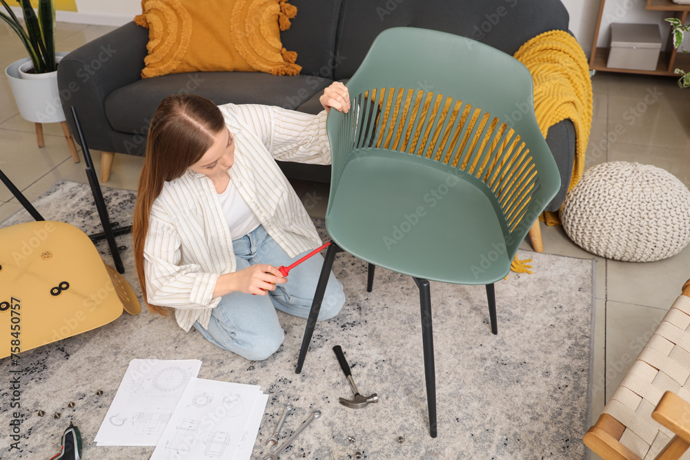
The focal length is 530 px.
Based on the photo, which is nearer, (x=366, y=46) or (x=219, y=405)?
(x=219, y=405)

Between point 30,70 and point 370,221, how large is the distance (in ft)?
6.14

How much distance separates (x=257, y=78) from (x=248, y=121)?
2.68 ft

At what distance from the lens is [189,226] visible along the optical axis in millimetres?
1404

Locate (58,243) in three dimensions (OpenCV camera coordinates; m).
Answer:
(-0.90, 0.04, 1.67)

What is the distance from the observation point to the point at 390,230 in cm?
126

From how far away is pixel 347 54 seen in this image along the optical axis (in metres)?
2.25

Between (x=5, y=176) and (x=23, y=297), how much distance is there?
1.30 ft

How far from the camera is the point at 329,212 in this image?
1234 millimetres

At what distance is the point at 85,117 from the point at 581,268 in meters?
1.99

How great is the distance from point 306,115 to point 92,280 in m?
0.82

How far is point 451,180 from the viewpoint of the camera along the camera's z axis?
4.73ft

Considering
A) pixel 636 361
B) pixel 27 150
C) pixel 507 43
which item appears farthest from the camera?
pixel 27 150

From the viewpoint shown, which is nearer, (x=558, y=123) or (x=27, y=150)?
(x=558, y=123)

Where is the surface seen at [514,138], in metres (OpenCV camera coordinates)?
(0.43, -0.23, 1.34)

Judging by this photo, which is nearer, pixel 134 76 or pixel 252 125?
pixel 252 125

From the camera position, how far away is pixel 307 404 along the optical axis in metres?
1.45

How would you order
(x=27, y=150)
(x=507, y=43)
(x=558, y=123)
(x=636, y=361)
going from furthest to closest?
1. (x=27, y=150)
2. (x=507, y=43)
3. (x=558, y=123)
4. (x=636, y=361)

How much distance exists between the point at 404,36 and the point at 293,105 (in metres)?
0.77

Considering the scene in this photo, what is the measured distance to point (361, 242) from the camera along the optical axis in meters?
1.21

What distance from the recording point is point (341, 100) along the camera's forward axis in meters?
1.28

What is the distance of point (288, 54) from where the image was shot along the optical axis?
2.27 m

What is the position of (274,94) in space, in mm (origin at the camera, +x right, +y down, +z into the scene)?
(-275, -527, 2074)
